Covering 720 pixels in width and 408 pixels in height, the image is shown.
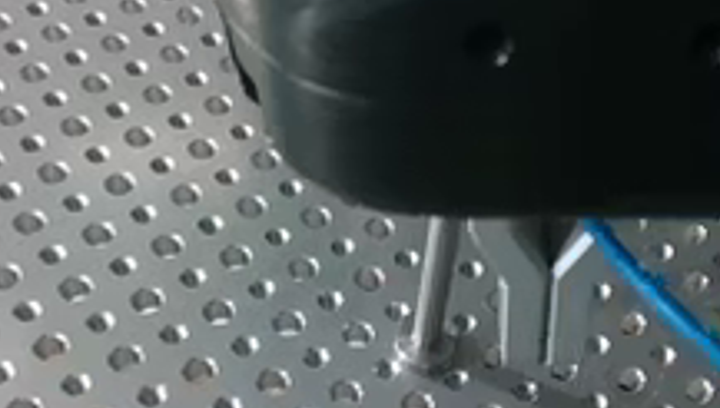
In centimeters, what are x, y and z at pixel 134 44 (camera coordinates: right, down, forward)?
(-7.6, -5.4, 36.1)

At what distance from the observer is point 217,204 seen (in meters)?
0.32

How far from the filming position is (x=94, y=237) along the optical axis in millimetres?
313

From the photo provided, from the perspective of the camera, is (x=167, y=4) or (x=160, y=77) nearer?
(x=160, y=77)

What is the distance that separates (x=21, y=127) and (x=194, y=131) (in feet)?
0.17

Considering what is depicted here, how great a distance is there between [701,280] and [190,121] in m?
0.17

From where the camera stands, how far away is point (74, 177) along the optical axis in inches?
12.69

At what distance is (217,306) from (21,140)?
3.44 inches

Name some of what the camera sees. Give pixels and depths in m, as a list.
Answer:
- thin upright post [429,293]: 0.262 m

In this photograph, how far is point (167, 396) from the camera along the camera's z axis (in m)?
0.28

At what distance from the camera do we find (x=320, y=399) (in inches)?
10.82

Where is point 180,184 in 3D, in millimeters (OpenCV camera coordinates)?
(-55, -6, 323)

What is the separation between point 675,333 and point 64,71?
215mm

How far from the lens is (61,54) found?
0.36 metres

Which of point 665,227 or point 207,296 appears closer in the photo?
point 207,296

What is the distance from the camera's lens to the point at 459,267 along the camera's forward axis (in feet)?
1.01

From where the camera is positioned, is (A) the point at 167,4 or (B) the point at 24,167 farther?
(A) the point at 167,4

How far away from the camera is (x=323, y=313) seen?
293 mm
